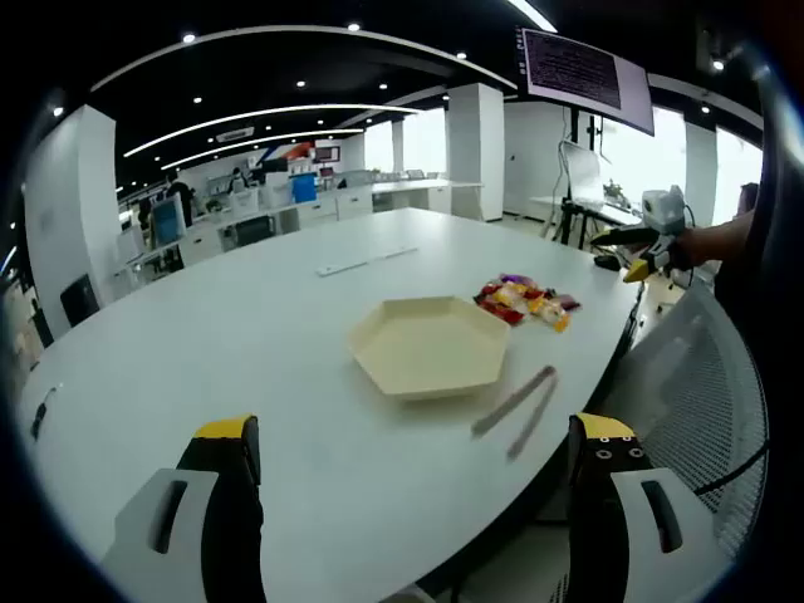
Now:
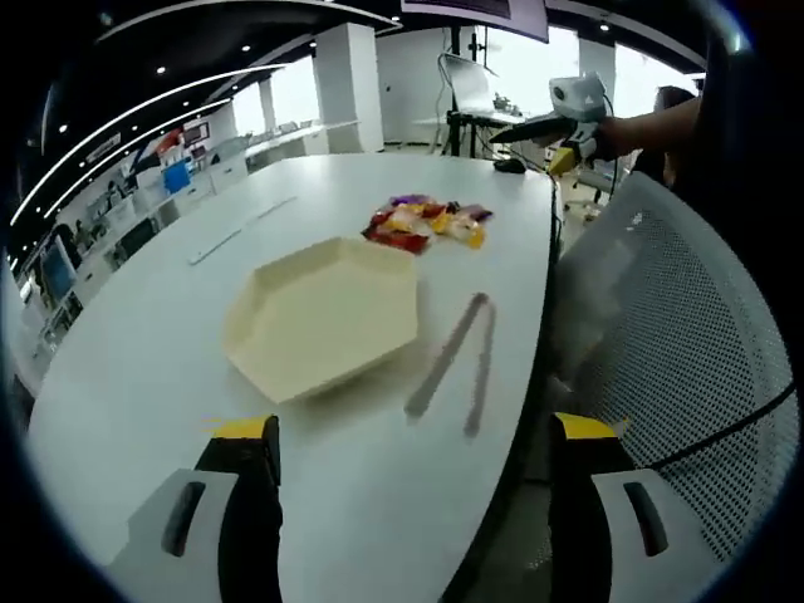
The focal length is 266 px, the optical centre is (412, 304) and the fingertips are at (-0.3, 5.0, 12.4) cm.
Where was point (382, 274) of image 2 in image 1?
[481, 333]
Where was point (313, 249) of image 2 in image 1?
[432, 299]
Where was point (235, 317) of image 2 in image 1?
[362, 329]
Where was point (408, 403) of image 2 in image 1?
[475, 425]
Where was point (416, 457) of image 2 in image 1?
[468, 461]
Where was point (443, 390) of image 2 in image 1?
[502, 423]
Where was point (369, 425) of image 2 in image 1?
[443, 432]
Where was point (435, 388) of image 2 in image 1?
[497, 421]
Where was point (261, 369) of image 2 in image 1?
[374, 372]
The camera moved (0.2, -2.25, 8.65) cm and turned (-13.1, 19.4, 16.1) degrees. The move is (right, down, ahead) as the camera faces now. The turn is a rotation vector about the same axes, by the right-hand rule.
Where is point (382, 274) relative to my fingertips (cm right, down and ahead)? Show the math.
In image 1: (481, 333)
Lens distortion: small
Without the rotation = (481, 333) rotated by (13.1, -19.4, -16.1) degrees = (387, 265)
Parallax in y = 265 - 274 = -9 px, too small to triangulate
Estimated depth ≈ 30.3 cm
Right of the camera = (x - centre x) * depth / focal length = (382 - 412) * 30.3 / 266 = -3.4 cm
Down from the camera = (y - centre y) * depth / focal length = (274 - 304) * 30.3 / 266 = -3.4 cm
Offset = (right, down, depth) - fingertips = (-3.4, -3.4, 30.3) - (-0.3, 5.0, 12.4) = (-3.1, -8.4, 17.9) cm
Would closing now pinch that exact spot? no
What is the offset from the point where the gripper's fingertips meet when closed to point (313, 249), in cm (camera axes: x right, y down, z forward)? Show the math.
In image 1: (432, 299)
Lens distortion: too large to triangulate
Estimated depth ≈ 31.2 cm
Right of the camera ≈ -12.4 cm
Down from the camera ≈ -7.0 cm
Offset = (right, down, depth) - fingertips = (-12.4, -7.0, 31.2) - (-0.3, 5.0, 12.4) = (-12.1, -12.0, 18.8) cm
Would closing now pinch that exact spot? no
